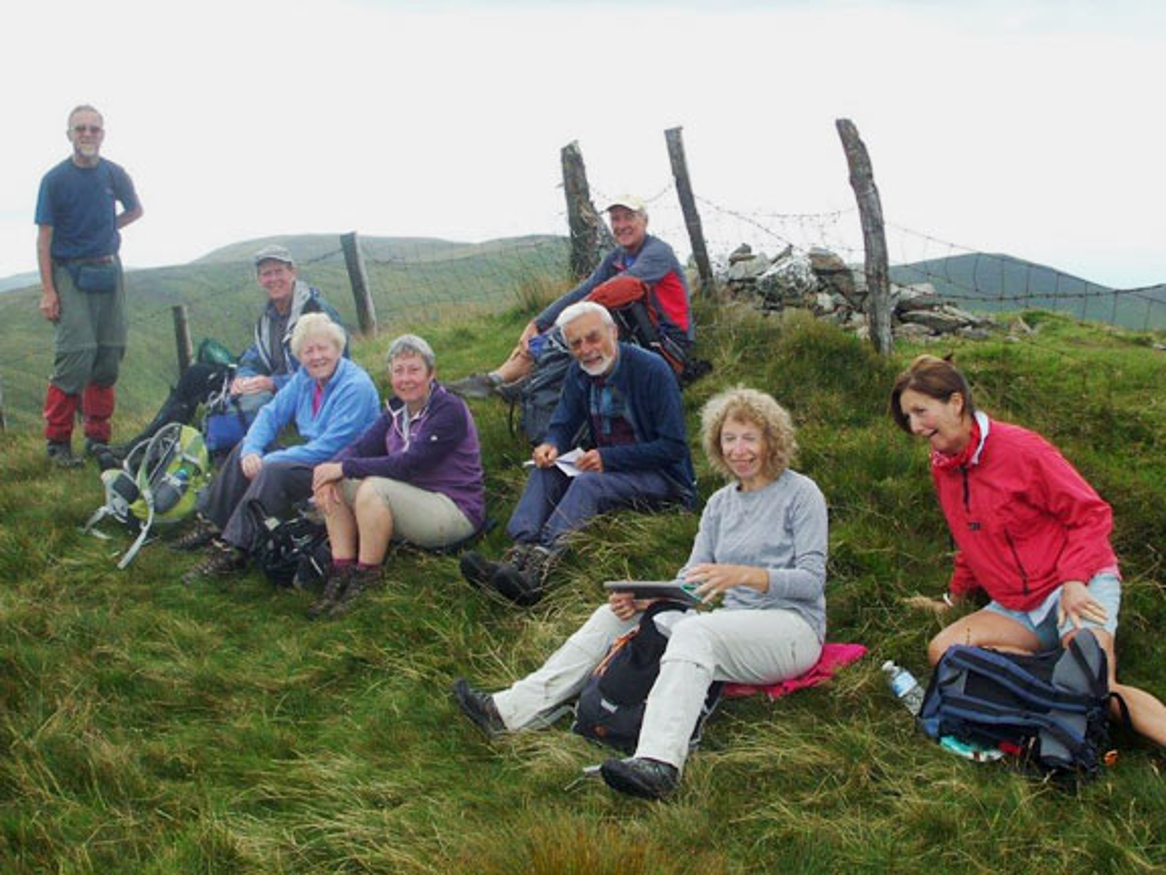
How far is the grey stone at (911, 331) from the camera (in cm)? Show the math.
Opposite edges: (893, 332), (933, 330)
Physical size ≈ 35.0 cm
Apparent size = √((933 - 893)² + (332 - 330)²) = 40 px
Focal length ≈ 1000 px
Distance = focal length · physical size / apparent size = 1000 · 35.0 / 40 = 875.0 cm
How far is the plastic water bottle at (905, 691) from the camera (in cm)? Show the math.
Opposite edges: (883, 663), (921, 706)
Physical size ≈ 21.4 cm
Apparent size = √((921 - 883)² + (706 - 663)²) = 57 px
Distance = focal length · physical size / apparent size = 1000 · 21.4 / 57 = 375.4 cm
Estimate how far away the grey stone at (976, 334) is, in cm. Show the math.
Opposite edges: (956, 332), (990, 334)
Physical size ≈ 31.4 cm
Apparent size = √((990 - 956)² + (334 - 332)²) = 34 px
Distance = focal length · physical size / apparent size = 1000 · 31.4 / 34 = 923.5 cm
